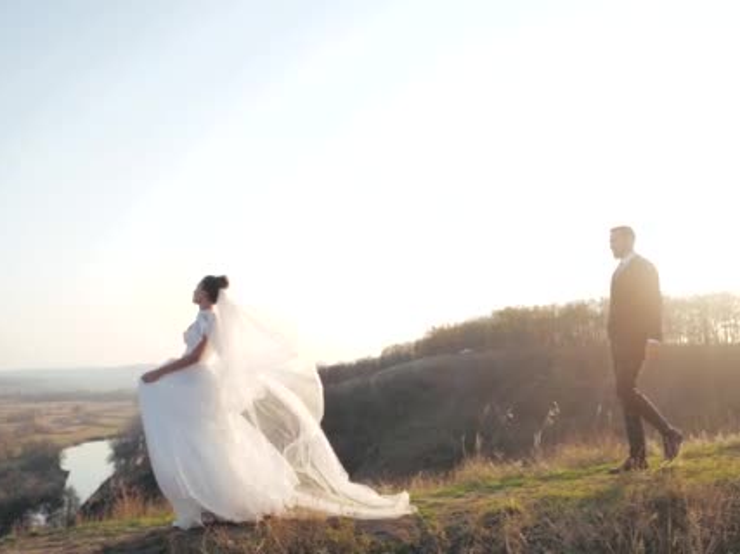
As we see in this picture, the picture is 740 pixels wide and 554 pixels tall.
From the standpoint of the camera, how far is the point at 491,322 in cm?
5425

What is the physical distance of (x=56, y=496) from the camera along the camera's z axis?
45.0 metres

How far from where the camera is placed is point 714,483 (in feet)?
22.2

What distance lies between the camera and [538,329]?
169ft

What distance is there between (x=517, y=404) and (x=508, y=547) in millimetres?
38423

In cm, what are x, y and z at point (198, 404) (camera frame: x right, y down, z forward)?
(-165, 123, 693)

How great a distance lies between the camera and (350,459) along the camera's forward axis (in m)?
44.1

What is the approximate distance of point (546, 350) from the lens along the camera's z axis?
157ft

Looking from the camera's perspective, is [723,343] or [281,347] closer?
[281,347]

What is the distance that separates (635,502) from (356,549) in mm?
2500

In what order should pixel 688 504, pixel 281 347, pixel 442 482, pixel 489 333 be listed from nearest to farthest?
pixel 688 504 < pixel 281 347 < pixel 442 482 < pixel 489 333

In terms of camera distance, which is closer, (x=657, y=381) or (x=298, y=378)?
(x=298, y=378)

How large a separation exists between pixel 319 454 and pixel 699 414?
112 ft

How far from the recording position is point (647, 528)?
19.4 feet

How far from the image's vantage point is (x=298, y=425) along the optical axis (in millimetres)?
7648

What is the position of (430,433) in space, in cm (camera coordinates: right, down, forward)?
(350, 911, 4206)

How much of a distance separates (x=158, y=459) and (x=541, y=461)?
624cm

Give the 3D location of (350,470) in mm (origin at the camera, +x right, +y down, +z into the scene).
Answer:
(-1133, 11370, 42512)

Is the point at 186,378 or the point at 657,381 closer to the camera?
the point at 186,378

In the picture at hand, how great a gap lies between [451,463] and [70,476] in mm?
36411

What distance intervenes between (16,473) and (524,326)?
3904 cm

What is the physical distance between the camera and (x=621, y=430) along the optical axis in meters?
26.5

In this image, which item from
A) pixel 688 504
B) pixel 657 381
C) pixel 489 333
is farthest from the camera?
pixel 489 333
